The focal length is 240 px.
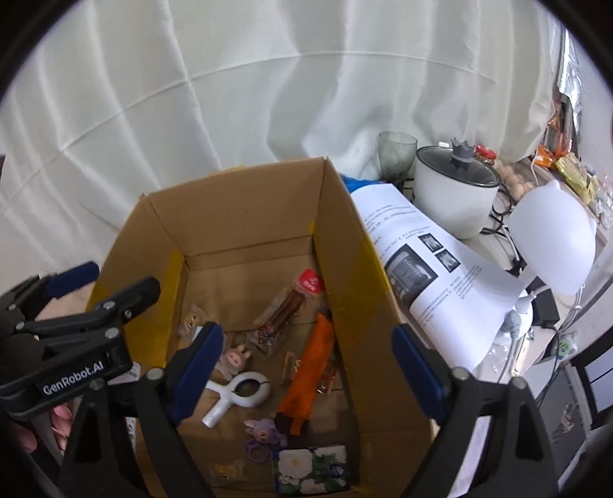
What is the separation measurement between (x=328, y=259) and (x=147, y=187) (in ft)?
1.01

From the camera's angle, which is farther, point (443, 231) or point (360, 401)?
point (443, 231)

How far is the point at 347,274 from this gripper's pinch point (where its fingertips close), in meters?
0.09

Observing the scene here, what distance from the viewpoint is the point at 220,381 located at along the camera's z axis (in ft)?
0.78

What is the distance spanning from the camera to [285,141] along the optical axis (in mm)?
358

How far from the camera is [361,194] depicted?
0.34m

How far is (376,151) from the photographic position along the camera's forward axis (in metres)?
0.41

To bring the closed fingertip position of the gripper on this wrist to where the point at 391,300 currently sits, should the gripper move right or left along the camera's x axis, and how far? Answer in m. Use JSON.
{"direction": "right", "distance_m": 0.048}

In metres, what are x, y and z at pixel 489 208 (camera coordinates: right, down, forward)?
(0.320, -0.091, 0.313)

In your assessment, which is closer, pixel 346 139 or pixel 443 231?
pixel 443 231

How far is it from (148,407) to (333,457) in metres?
0.19

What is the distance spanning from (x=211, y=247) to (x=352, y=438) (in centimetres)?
30.9

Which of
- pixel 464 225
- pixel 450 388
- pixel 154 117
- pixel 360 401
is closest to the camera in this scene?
pixel 450 388

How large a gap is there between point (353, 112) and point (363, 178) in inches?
5.32

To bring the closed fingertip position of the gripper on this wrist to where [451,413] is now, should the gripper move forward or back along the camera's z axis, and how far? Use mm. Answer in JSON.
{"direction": "back", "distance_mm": 78}

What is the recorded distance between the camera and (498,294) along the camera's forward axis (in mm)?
236

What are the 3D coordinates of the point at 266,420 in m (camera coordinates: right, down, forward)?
(-0.041, 0.162, 0.195)

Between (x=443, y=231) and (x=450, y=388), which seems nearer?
(x=450, y=388)

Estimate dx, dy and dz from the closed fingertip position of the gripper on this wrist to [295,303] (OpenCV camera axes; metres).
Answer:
(-0.017, 0.019, 0.172)

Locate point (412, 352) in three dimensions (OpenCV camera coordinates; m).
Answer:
(0.043, 0.037, 0.083)

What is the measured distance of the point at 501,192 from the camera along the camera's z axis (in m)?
0.46

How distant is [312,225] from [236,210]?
0.11 m

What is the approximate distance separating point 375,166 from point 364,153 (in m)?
0.04

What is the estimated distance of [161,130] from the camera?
243 mm

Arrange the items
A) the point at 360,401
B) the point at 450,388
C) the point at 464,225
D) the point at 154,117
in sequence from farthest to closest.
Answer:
the point at 464,225, the point at 154,117, the point at 360,401, the point at 450,388

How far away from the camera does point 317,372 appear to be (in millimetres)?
230

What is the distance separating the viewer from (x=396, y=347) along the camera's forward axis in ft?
0.32
